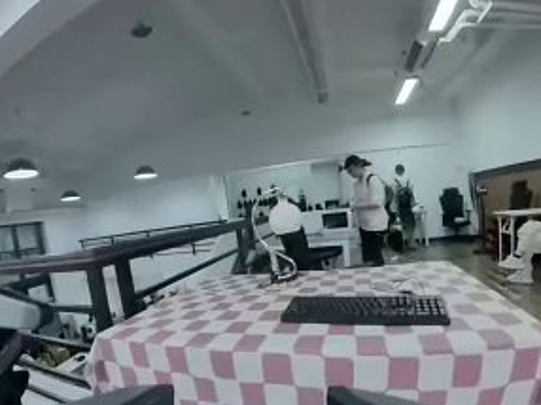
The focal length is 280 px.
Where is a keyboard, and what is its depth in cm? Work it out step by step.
Position in the image: (364, 309)
Edge pixels: (286, 310), (447, 310)
Size in pixels = 447 - 286 = 161 px
Actual size ≈ 43.0 cm
Distance = focal length * actual size / size in pixels = 280 * 43.0 / 161 = 74.8 cm
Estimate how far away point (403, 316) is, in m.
0.650
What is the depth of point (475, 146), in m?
4.689
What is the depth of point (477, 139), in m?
4.543
